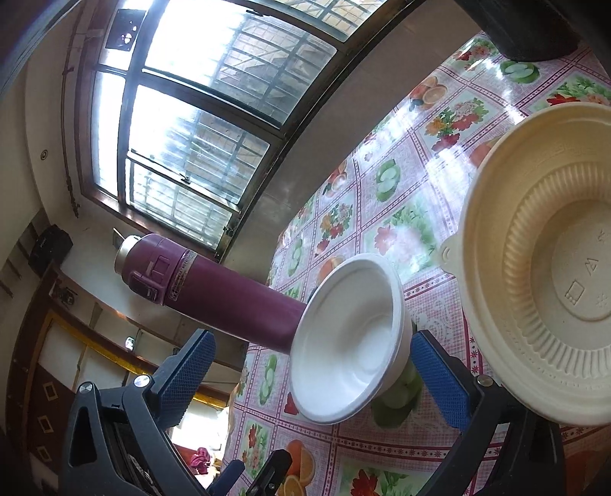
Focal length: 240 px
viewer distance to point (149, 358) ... 1.509 meters.
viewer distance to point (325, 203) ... 0.444 meters.
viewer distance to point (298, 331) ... 0.216 meters.
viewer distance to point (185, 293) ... 0.185 meters.
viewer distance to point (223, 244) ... 1.871 meters.
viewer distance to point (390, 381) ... 0.131 meters.
